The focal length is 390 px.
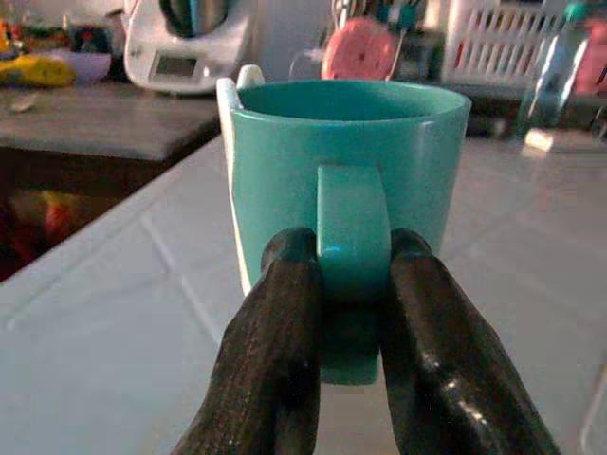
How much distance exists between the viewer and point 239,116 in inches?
4.27

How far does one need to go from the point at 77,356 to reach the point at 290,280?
164mm

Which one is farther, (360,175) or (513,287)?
(513,287)

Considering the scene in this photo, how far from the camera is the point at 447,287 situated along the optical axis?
68 millimetres

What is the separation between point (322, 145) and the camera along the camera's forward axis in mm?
97

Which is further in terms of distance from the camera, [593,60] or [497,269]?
[593,60]

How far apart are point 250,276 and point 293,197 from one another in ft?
0.14

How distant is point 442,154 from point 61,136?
1.923ft

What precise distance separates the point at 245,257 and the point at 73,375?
108mm

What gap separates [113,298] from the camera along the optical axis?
225 millimetres

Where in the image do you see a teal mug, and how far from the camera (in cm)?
(349, 162), 9.8 cm

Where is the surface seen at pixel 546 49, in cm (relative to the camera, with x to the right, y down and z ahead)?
(42.3, -29.6, 66.7)

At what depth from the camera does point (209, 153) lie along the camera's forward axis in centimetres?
51.1

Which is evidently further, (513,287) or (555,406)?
(513,287)

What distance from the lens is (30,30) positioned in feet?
3.32

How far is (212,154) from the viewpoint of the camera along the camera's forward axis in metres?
0.51

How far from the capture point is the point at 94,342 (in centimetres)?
19.2

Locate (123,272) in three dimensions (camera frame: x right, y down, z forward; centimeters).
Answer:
(-11.7, 3.4, 24.9)
